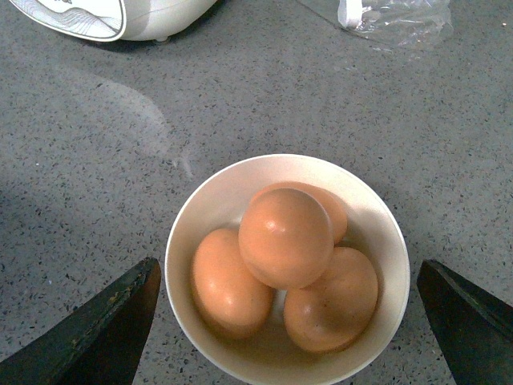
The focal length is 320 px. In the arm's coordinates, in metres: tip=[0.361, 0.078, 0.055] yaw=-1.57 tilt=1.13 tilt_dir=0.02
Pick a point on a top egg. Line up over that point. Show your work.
Top egg: pixel (286, 237)
Where the gripper would land: (276, 326)
Gap right in the picture ≈ 0.003 m
Gap up in the picture ≈ 0.019 m
Picture right, in the arm's axes = (cos(yaw), sin(yaw)) = (cos(-1.57), sin(-1.57)) = (0.001, -1.000)
Picture up, in the arm's axes = (-sin(yaw), cos(yaw)) = (1.000, 0.001)
Move = gap right × picture right + gap up × picture up = 0.003 × (0.001, -1.000) + 0.019 × (1.000, 0.001) = (0.019, -0.003) m
Goal = tip + move = (0.361, 0.078) + (0.019, -0.003) = (0.380, 0.075) m
Length of the move = √(0.019² + (-0.003)²) = 0.019 m
Already lined up (within 0.02 m)? 0.019 < 0.02, so yes
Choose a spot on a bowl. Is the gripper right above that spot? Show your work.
Bowl: pixel (209, 196)
Where the gripper would land: (276, 326)
Gap right in the picture ≈ -0.035 m
Gap up in the picture ≈ 0.060 m
Picture right, in the arm's axes = (cos(yaw), sin(yaw)) = (cos(-1.57), sin(-1.57)) = (0.001, -1.000)
Picture up, in the arm's axes = (-sin(yaw), cos(yaw)) = (1.000, 0.001)
Move = gap right × picture right + gap up × picture up = -0.035 × (0.001, -1.000) + 0.060 × (1.000, 0.001) = (0.060, 0.035) m
Goal = tip + move = (0.361, 0.078) + (0.060, 0.035) = (0.421, 0.113) m
Length of the move = √(0.060² + 0.035²) = 0.069 m
Lined up (within 0.02 m)? 0.069 ≥ 0.02, so no
